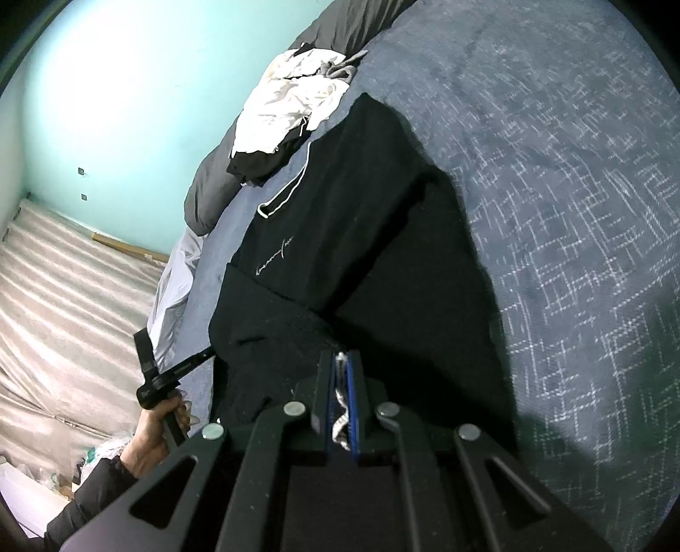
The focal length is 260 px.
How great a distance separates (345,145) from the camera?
0.871 ft

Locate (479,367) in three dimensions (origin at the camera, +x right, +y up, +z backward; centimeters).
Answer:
(6.5, -3.6, -10.6)

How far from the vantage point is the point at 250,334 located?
31.2 cm

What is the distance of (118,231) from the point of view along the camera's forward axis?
152.3 centimetres

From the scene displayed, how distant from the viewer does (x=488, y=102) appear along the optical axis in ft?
0.477

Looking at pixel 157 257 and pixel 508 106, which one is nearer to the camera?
pixel 508 106

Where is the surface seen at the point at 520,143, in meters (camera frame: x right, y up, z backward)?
(0.118, 0.096, -0.119)

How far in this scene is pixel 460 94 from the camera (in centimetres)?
17.3

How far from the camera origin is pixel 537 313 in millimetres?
90

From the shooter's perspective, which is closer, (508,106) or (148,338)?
(508,106)

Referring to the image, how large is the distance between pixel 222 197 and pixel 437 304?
1.110 metres

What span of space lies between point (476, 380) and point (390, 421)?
0.058 meters

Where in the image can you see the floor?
(63, 297)

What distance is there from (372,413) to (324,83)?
66.9cm

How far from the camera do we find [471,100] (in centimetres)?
16.1

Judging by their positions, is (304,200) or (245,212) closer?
(304,200)

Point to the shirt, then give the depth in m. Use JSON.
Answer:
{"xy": [361, 212], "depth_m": 0.207}

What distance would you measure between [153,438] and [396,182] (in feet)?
1.481

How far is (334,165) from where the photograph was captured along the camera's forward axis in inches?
10.71
